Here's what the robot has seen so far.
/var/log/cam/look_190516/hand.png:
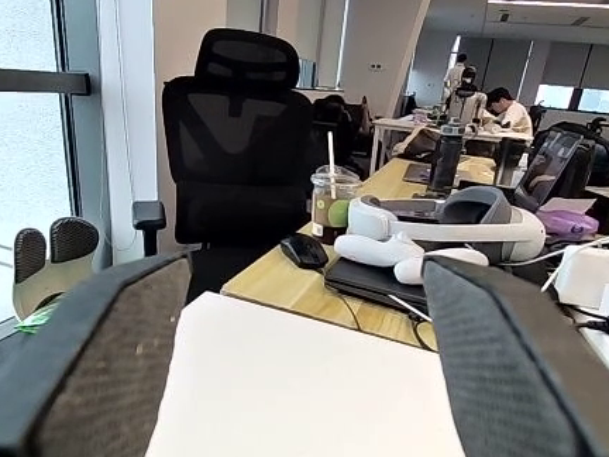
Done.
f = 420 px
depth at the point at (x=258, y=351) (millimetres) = 442
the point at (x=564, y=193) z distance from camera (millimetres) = 1022
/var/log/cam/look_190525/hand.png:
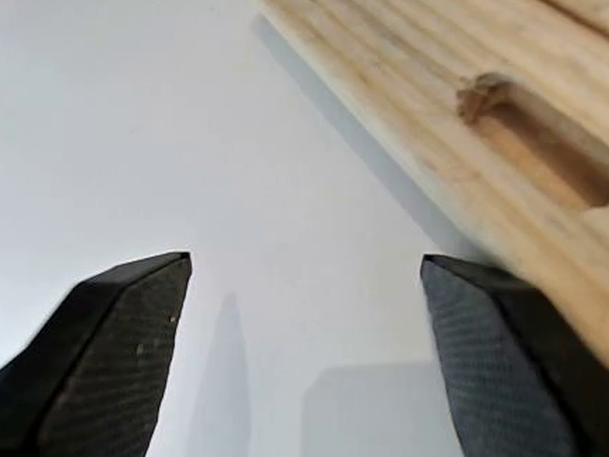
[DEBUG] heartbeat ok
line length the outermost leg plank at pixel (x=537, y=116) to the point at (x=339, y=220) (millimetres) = 50
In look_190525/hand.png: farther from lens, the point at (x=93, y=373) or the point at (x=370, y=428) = point at (x=370, y=428)
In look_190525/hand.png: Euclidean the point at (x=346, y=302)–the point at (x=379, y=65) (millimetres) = 57
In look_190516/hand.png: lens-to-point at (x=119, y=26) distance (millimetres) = 1428
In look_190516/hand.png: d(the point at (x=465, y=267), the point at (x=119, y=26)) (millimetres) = 1622
